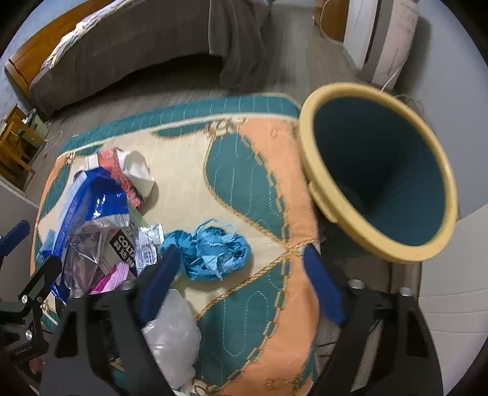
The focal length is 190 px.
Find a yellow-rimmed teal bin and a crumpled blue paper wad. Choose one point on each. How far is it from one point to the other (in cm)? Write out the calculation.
Yellow-rimmed teal bin: pixel (306, 143), depth ≈ 17.0 cm
Crumpled blue paper wad: pixel (210, 253), depth ≈ 13.7 cm
Difference across the image ≈ 12.9 cm
Depth difference = 17.0 − 13.7 = 3.3 cm
Straight-line distance = √(difference across the image² + depth difference²) = √(12.9² + 3.3²) = 13.3 cm
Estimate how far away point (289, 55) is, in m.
0.738
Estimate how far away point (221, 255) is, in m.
0.136
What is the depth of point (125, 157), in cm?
17.7
